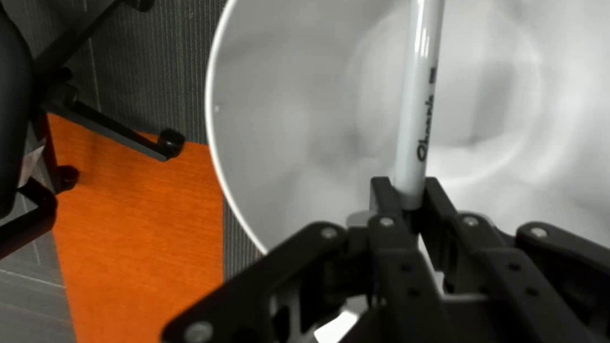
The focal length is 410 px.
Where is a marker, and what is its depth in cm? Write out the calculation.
Location: (421, 85)
Endpoints: (403, 83), (435, 87)
Size in pixels = sqrt((435 - 403)^2 + (87 - 83)^2) = 32 px
Physical size: about 1.1 cm
Depth = focal length * physical size / size in pixels = 410 * 1.1 / 32 = 14.1 cm
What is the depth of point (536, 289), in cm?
9.0
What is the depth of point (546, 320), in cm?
7.8
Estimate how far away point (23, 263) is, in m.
1.44
